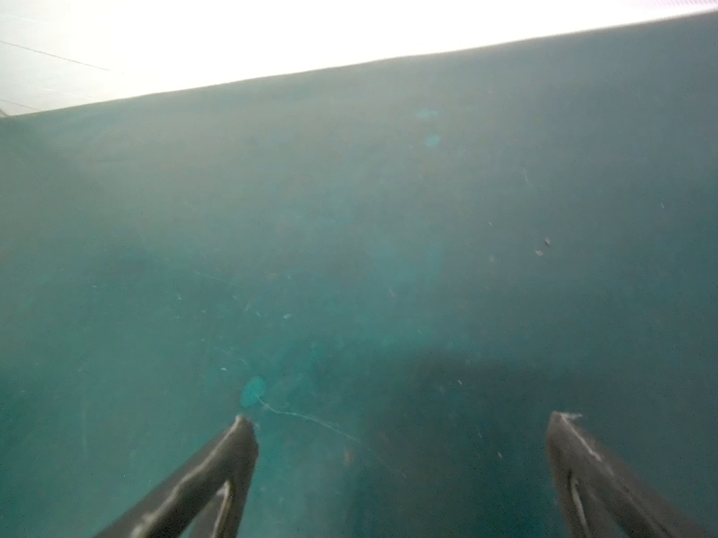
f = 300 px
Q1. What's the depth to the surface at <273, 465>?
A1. 6.2 in.

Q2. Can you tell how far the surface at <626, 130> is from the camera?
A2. 9.0 in.

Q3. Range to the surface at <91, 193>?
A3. 14.7 in.

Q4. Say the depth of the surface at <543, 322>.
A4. 6.3 in.

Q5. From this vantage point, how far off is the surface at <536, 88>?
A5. 11.6 in.

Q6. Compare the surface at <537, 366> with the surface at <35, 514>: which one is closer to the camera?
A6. The surface at <537, 366>.

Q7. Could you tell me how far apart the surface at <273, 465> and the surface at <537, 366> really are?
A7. 5.7 in.

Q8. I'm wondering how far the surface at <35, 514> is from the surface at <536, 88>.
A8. 18.6 in.

